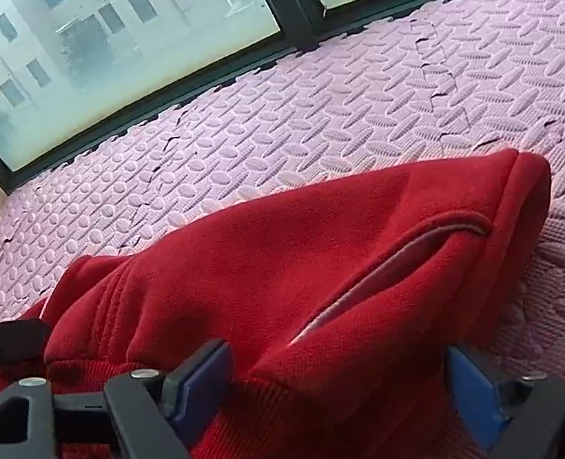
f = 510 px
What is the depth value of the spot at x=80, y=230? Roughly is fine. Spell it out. fifty-two centimetres
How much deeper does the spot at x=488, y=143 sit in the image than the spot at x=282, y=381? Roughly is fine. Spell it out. sixteen centimetres
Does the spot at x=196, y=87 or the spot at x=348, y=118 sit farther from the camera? the spot at x=196, y=87
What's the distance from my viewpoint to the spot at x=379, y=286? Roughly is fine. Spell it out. seventeen centimetres
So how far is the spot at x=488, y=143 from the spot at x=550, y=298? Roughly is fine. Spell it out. thirteen centimetres
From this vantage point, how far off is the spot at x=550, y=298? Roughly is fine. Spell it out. twenty-one centimetres
